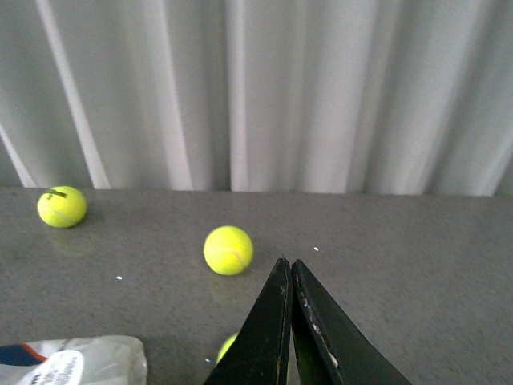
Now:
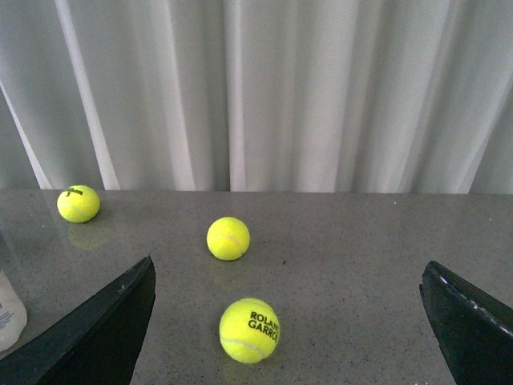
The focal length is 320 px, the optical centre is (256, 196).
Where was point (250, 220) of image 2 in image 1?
[253, 226]
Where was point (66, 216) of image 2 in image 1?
[48, 220]
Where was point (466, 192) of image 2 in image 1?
[491, 193]
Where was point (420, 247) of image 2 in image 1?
[443, 259]
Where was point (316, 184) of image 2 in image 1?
[325, 184]
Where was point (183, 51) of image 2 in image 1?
[177, 35]
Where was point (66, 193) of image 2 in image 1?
[47, 196]
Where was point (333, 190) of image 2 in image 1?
[344, 191]
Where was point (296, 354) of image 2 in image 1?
out of view
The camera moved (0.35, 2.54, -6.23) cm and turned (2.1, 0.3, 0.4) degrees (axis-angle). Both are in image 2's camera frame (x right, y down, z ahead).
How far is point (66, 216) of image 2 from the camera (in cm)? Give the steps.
Same point in image 1: (48, 220)
Lens distortion: small
Corrected for the turn = (48, 220) rotated by (-2.1, -0.3, -0.4) degrees = (45, 233)
Parallax in x = 45 - 66 = -21 px
Pixels from centre = 45 - 256 = -211 px
Depth = (focal length * move right - pixels from centre * move ahead) / parallax = (320 * 0.35 - (-211) * (-6.23)) / (-21) = (112 - 1314.53) / (-21) = -1202.53 / (-21) = 57.3 cm
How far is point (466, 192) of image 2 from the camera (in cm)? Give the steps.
Same point in image 1: (491, 193)
Lens distortion: small
Corrected for the turn = (491, 193) rotated by (-2.1, -0.3, -0.4) degrees = (488, 203)
Parallax in x = 488 - 466 = 22 px
Pixels from centre = 488 - 256 = 232 px
Depth = (focal length * move right - pixels from centre * move ahead) / parallax = (320 * 0.35 - 232 * (-6.23)) / 22 = (112 - (-1445.36)) / 22 = 1557.36 / 22 = 70.8 cm
